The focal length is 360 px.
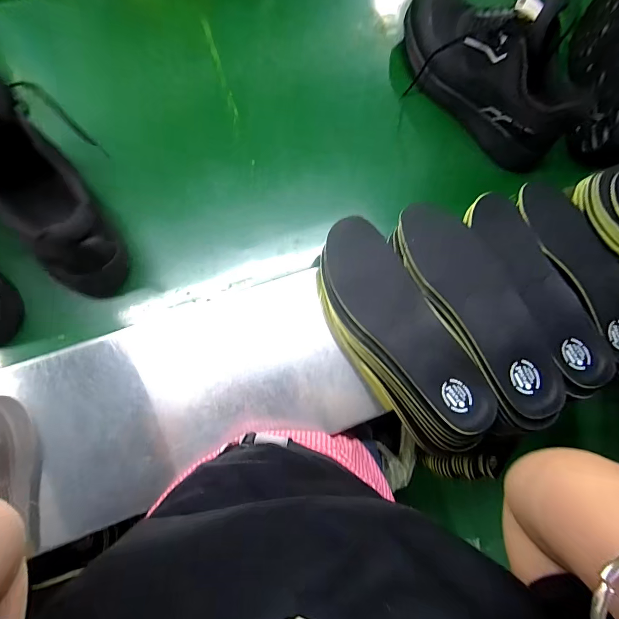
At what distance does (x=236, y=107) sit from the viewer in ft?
1.94

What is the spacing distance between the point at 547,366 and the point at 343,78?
550 mm

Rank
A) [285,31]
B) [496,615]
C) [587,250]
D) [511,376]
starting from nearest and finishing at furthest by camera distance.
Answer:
[496,615]
[511,376]
[587,250]
[285,31]

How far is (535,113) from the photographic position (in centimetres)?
54.9

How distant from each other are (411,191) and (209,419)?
480mm

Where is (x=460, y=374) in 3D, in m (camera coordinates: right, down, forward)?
(0.192, 0.084, 0.454)

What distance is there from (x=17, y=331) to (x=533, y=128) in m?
0.81

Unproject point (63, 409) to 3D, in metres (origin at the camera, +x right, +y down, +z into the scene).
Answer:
(-0.333, 0.136, 0.474)

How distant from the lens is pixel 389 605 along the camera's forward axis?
0.568 feet

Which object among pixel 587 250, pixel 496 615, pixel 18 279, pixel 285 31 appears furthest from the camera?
pixel 285 31

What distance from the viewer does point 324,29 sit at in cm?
63.4

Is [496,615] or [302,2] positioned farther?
[302,2]

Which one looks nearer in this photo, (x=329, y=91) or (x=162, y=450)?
(x=162, y=450)

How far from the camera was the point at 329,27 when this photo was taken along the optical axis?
63.7 cm

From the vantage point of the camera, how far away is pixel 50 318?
0.50 m

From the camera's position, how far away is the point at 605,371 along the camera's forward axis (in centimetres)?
46.3

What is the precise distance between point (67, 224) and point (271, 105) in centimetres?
37.7

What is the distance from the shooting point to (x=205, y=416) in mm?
483

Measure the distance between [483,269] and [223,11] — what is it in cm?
58.6

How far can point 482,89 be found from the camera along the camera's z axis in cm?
58.1

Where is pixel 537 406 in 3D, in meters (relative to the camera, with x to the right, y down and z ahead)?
(0.275, 0.119, 0.430)

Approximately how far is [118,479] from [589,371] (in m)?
0.63

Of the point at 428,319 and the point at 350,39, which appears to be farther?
the point at 350,39
